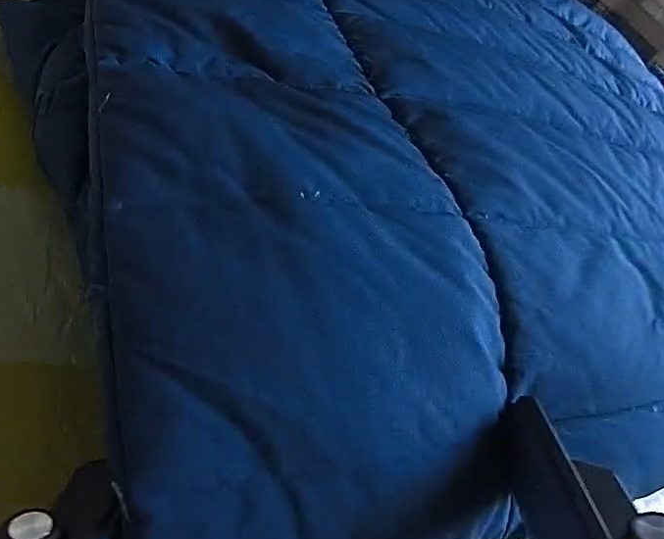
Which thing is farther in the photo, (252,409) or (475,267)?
(475,267)

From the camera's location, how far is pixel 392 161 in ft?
0.425

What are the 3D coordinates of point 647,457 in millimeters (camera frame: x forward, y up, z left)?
(140, -50, -84)

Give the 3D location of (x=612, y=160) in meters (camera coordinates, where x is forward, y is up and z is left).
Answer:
(0.177, 0.035, -0.090)

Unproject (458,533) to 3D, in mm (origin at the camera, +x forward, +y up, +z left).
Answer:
(106, -50, -24)

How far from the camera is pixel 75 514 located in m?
0.079

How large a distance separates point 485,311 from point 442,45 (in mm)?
100

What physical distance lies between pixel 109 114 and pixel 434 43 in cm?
10.7

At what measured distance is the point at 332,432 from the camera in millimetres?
95

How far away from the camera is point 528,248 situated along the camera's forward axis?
131 millimetres

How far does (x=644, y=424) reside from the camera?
5.43 inches

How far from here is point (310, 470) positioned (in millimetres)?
92

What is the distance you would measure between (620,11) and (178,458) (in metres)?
0.895

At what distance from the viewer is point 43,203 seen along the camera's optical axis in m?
0.152

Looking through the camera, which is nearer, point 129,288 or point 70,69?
point 129,288

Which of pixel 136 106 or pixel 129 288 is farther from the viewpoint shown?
pixel 136 106

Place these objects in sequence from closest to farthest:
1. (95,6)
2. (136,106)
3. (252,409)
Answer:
(252,409)
(136,106)
(95,6)

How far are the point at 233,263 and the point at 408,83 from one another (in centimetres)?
8.0

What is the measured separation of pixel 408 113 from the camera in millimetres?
146

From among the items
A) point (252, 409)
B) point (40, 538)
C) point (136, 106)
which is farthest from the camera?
point (136, 106)

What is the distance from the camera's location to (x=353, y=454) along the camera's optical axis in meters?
0.096

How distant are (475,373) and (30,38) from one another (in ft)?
0.539
